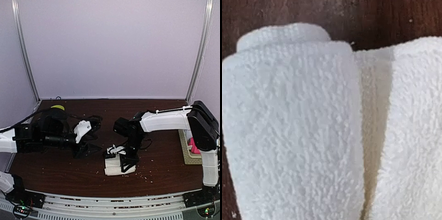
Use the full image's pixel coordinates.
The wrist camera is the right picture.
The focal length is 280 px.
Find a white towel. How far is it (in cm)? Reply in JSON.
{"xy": [290, 161], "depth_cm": 7.0}
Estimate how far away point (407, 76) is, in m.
0.07
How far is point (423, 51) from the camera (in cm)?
7.3
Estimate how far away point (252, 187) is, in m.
0.07
